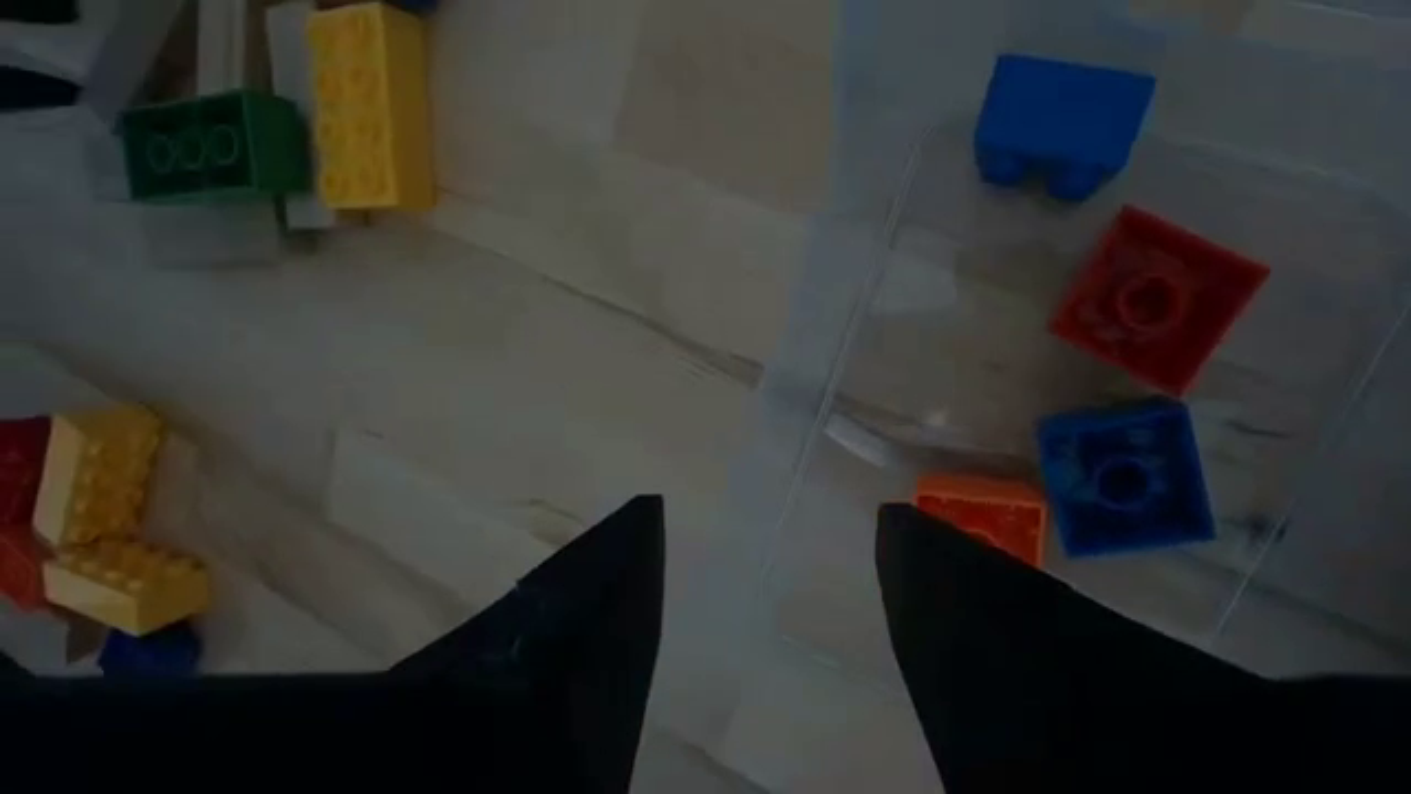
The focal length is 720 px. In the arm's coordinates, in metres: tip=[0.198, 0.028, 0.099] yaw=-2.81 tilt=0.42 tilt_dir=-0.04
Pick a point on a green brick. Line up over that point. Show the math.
Green brick: pixel (212, 146)
Spot straight below the gripper: (891, 390)
Gap right in the image ≈ -0.222 m
Gap up in the image ≈ 0.074 m
Image right, in the arm's axes = (cos(yaw), sin(yaw)) = (cos(-2.81), sin(-2.81)) = (-0.946, -0.326)
Image up, in the arm's axes = (-sin(yaw), cos(yaw)) = (0.326, -0.946)
Move = gap right · image right + gap up · image up = -0.222 · (-0.946, -0.326) + 0.074 · (0.326, -0.946) = (0.234, 0.002) m
Target = tip + move = (0.198, 0.028) + (0.234, 0.002) = (0.432, 0.030) m
Distance to move = √(0.234² + 0.002²) = 0.234 m
Already lined up (within 0.02 m)? 0.234 ≥ 0.02, so no
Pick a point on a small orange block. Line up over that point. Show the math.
Small orange block: pixel (997, 508)
Spot straight below the gripper: (891, 390)
Gap right in the image ≈ 0.030 m
Gap up in the image ≈ -0.022 m
Image right, in the arm's axes = (cos(yaw), sin(yaw)) = (cos(-2.81), sin(-2.81)) = (-0.946, -0.326)
Image up, in the arm's axes = (-sin(yaw), cos(yaw)) = (0.326, -0.946)
Move = gap right · image right + gap up · image up = 0.030 · (-0.946, -0.326) + (-0.022) · (0.326, -0.946) = (-0.036, 0.011) m
Target = tip + move = (0.198, 0.028) + (-0.036, 0.011) = (0.162, 0.039) m
Distance to move = √((-0.036)² + 0.011²) = 0.038 m
Already lined up (within 0.02 m)? 0.038 ≥ 0.02, so no
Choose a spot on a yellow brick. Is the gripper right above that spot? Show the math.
Yellow brick: pixel (364, 36)
Spot straight below the gripper: (891, 390)
Gap right in the image ≈ -0.170 m
Gap up in the image ≈ 0.108 m
Image right, in the arm's axes = (cos(yaw), sin(yaw)) = (cos(-2.81), sin(-2.81)) = (-0.946, -0.326)
Image up, in the arm's axes = (-sin(yaw), cos(yaw)) = (0.326, -0.946)
Move = gap right · image right + gap up · image up = -0.170 · (-0.946, -0.326) + 0.108 · (0.326, -0.946) = (0.196, -0.047) m
Target = tip + move = (0.198, 0.028) + (0.196, -0.047) = (0.394, -0.019) m
Distance to move = √(0.196² + (-0.047)²) = 0.202 m
Lined up (within 0.02 m)? 0.202 ≥ 0.02, so no
